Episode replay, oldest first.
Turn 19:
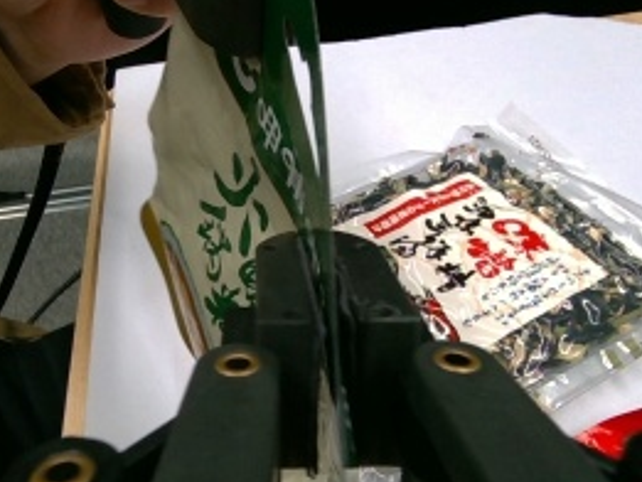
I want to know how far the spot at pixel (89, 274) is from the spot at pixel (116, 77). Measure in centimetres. Looks like 22.1 cm.
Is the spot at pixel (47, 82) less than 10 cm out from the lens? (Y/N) N.
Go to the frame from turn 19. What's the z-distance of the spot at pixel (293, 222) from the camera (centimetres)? It's about 10.8 cm away.
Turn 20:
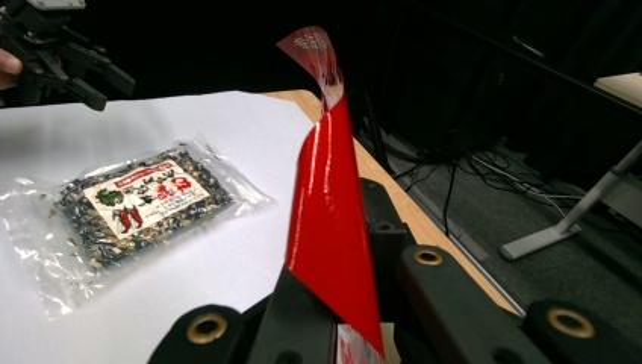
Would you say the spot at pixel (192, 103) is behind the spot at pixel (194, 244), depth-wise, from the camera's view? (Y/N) Y.
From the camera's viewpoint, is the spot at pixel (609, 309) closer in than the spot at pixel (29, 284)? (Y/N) N.
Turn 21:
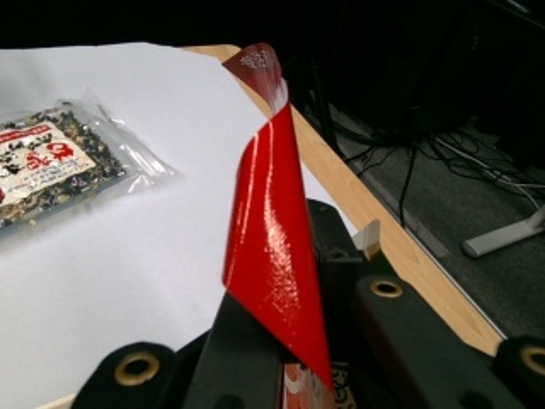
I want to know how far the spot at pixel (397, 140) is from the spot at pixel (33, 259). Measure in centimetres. Best guess: 165.0 cm.
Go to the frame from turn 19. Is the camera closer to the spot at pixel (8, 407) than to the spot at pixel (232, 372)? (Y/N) N.
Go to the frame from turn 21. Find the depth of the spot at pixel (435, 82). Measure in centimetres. Roughly 147.2 cm.
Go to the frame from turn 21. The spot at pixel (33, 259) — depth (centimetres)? It's roughly 31.8 cm from the lens.
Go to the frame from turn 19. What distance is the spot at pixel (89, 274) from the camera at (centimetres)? Roughly 30.4 cm from the viewpoint.
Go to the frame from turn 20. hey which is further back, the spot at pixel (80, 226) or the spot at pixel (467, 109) Looks like the spot at pixel (467, 109).
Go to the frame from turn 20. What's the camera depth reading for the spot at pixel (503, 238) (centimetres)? About 150.2 cm.
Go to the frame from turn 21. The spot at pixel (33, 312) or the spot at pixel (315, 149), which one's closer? The spot at pixel (33, 312) is the nearer one.
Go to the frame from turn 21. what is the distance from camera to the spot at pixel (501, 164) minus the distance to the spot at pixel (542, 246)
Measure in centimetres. 35.7 cm farther.
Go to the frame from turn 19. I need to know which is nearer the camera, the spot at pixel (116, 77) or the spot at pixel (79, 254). The nearer one is the spot at pixel (116, 77).
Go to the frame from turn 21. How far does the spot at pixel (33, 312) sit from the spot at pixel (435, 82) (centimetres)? Roughly 155.6 cm in a straight line.
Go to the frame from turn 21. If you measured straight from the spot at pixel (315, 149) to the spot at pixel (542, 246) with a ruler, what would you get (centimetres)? They're about 144.7 cm apart.
